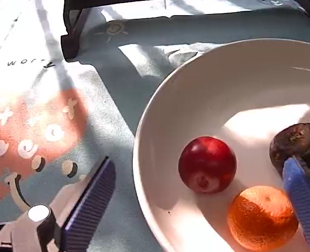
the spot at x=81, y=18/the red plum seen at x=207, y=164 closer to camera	the red plum seen at x=207, y=164
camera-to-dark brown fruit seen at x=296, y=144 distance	18.1cm
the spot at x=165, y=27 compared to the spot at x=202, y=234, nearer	the spot at x=202, y=234
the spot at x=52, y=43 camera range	34.0cm
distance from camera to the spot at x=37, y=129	24.9cm
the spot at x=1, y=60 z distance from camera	32.0cm
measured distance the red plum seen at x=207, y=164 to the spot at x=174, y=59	14.6cm
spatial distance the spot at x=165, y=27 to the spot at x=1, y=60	22.6cm
